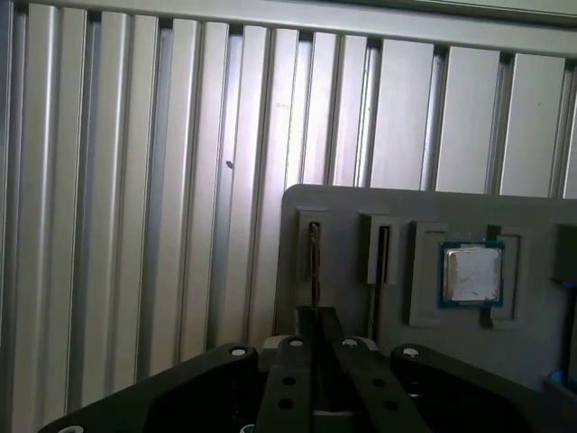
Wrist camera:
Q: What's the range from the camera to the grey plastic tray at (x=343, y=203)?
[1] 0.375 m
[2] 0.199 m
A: [2]
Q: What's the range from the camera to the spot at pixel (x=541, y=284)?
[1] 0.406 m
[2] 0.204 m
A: [2]
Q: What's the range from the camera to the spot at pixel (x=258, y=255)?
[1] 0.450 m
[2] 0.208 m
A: [2]
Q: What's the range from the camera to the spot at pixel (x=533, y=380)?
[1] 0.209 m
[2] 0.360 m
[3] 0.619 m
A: [1]
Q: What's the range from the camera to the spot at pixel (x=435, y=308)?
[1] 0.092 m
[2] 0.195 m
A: [2]
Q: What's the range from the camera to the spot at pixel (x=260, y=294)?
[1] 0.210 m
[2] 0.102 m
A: [1]
